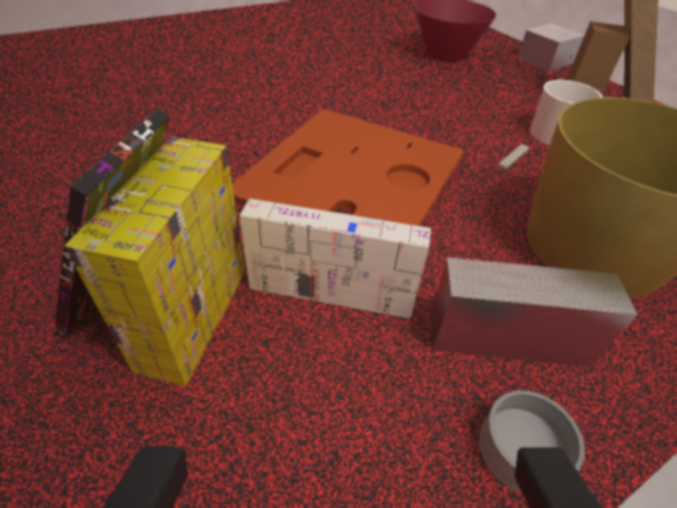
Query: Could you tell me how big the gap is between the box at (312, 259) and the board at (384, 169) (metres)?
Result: 0.036
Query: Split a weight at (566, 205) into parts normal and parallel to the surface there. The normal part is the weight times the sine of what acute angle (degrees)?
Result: 6
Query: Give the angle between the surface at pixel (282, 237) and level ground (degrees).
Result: 90
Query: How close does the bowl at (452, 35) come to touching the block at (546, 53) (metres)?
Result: 0.067
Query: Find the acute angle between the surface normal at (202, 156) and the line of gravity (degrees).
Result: 0
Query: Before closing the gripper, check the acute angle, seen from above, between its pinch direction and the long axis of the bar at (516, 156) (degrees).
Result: 49
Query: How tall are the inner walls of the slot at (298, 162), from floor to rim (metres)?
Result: 0.010
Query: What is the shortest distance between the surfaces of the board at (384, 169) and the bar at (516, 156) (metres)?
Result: 0.044
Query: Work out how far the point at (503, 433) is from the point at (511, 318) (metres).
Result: 0.077
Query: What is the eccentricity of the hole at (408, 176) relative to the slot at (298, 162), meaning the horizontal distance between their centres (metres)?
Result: 0.124
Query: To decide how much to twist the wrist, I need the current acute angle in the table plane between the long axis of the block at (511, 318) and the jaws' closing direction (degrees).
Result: 5
